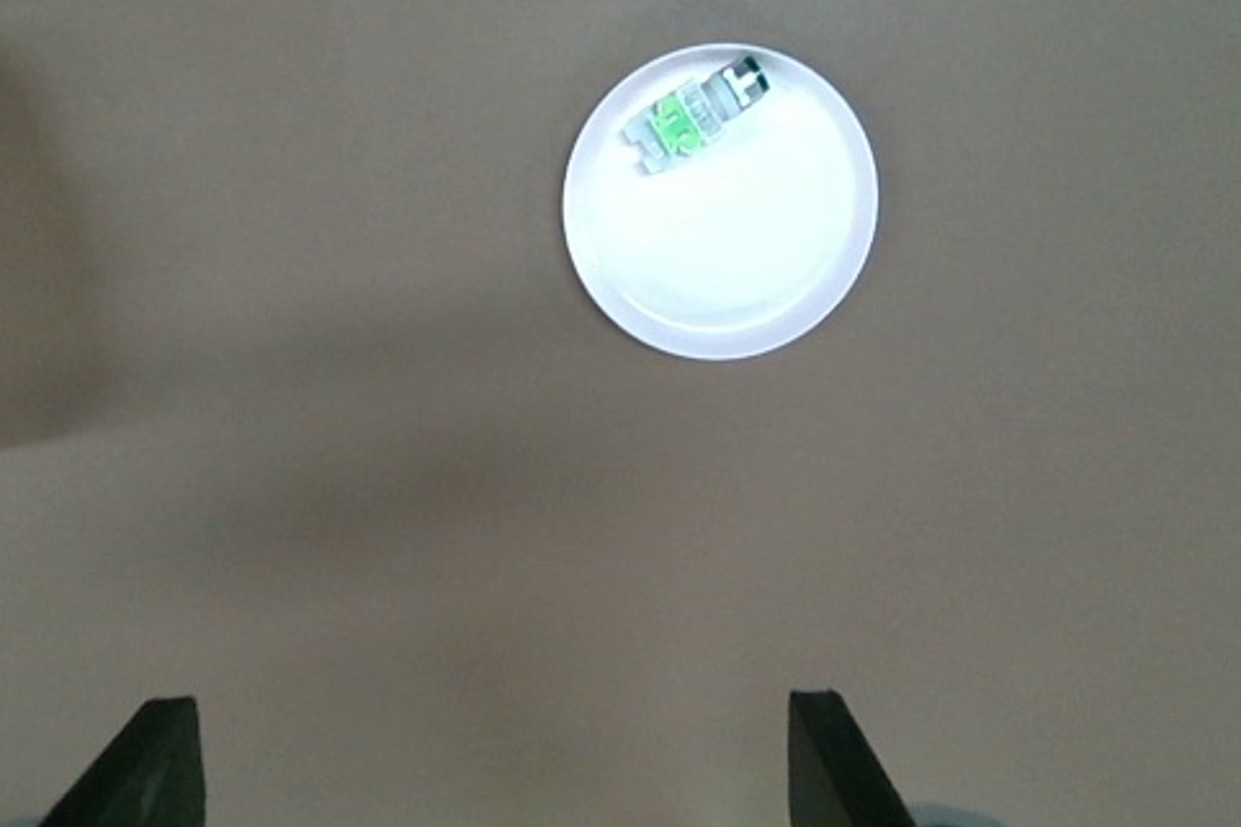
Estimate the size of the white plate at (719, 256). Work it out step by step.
True size ≈ 18.3 cm
Edge pixels: (720, 45), (720, 359)
Size in the image = 359 - 45 = 314 px
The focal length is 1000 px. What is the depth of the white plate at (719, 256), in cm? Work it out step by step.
Depth = focal length · true size / size in the image = 1000 · 18.3 / 314 = 58.3 cm
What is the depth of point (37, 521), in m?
0.660
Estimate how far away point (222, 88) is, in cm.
59.6
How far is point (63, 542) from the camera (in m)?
0.662
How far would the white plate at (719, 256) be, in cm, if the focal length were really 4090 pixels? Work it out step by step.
Depth = focal length · true size / size in the image = 4090 · 18.3 / 314 = 238.4 cm
